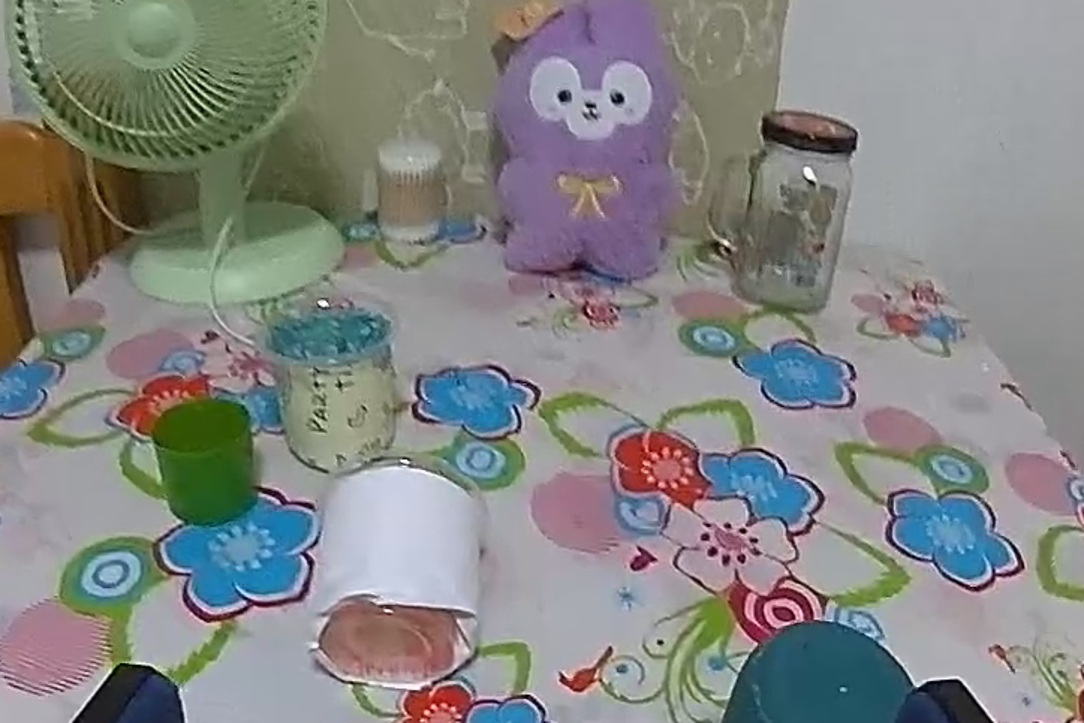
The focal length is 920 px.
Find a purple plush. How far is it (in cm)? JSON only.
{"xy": [590, 154], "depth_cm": 66.2}
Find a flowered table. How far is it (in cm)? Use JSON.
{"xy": [972, 424], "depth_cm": 55.9}
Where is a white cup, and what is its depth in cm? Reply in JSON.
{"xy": [399, 566], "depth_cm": 34.3}
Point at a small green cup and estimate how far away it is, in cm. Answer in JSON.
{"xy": [204, 461], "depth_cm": 42.2}
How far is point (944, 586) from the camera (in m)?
0.428
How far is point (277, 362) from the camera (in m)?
0.455
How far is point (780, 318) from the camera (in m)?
0.670
